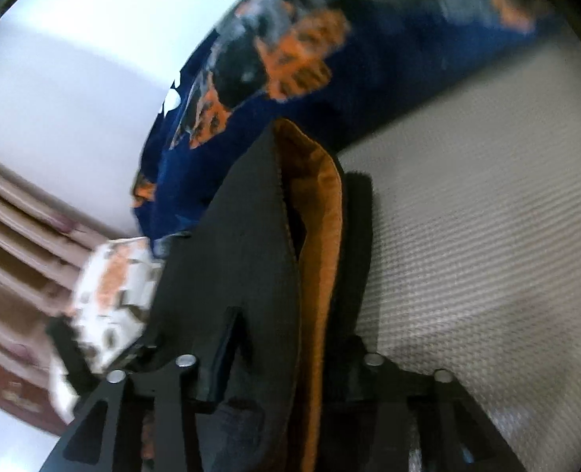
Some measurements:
Which is farther from the spot the photo was taken from, the spot at pixel x=90, y=176 or the spot at pixel x=244, y=53?
=> the spot at pixel x=90, y=176
How far away does the spot at pixel x=465, y=355 sit from the point where this was shot in cm?
=> 6.2 centimetres
Which is at a greater distance from the camera, the spot at pixel x=302, y=107 or the spot at pixel x=129, y=94?
=> the spot at pixel x=129, y=94
Is the spot at pixel x=385, y=410 in front of the spot at pixel x=85, y=172, as seen from the camera?
=> yes
